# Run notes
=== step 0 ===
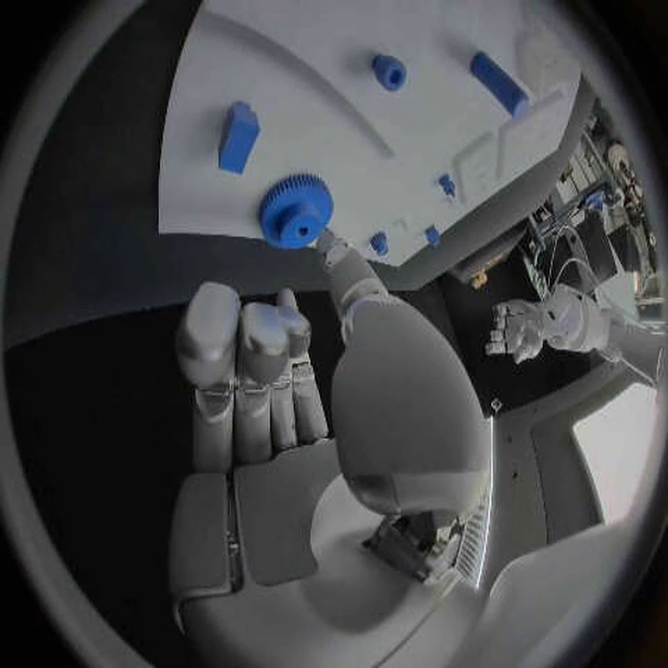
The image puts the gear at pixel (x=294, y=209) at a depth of 12.0 cm.
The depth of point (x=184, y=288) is 16.1 cm.
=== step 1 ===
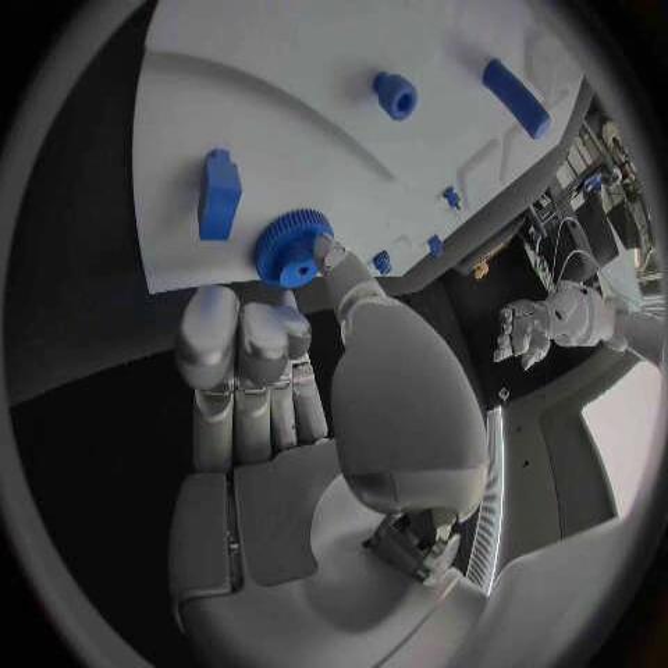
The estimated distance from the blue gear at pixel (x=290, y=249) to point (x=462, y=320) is 320.1 cm.
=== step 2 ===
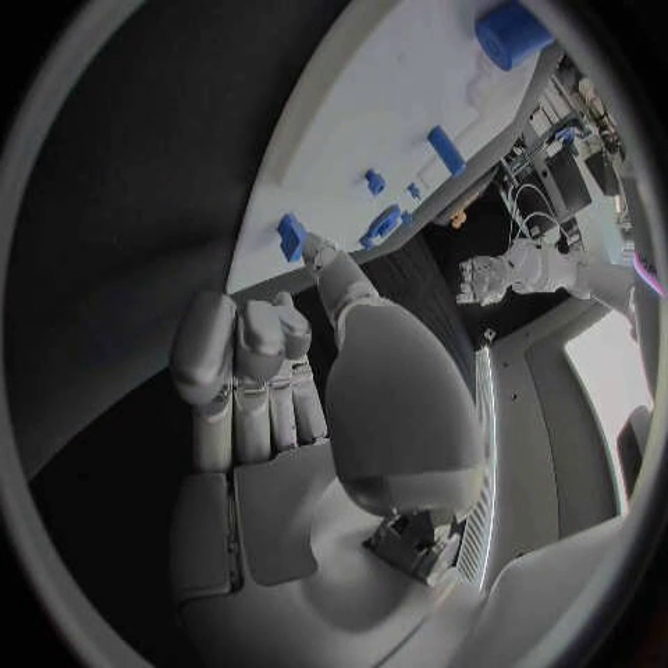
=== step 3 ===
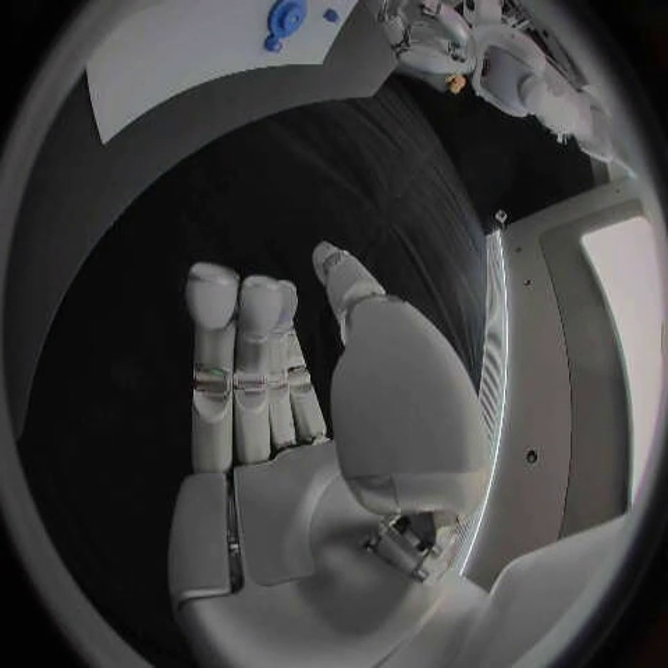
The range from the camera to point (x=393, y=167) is 99.7 cm.
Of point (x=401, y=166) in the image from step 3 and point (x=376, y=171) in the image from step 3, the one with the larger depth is point (x=401, y=166) in the image from step 3.
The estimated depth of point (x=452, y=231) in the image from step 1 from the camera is 26.9 cm.
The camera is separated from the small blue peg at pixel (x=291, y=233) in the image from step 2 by 12.8 cm.
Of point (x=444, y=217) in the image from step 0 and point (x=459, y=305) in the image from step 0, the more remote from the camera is point (x=459, y=305) in the image from step 0.
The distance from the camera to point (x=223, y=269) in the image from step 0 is 17.2 cm.
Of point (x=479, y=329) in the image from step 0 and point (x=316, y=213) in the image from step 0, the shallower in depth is point (x=316, y=213) in the image from step 0.
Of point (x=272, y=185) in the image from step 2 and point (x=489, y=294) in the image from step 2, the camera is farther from point (x=489, y=294) in the image from step 2.
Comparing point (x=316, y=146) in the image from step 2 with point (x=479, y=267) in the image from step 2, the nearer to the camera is point (x=316, y=146) in the image from step 2.
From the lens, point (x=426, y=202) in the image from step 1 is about 15.9 cm away.
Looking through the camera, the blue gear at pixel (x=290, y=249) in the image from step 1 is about 11.4 cm away.
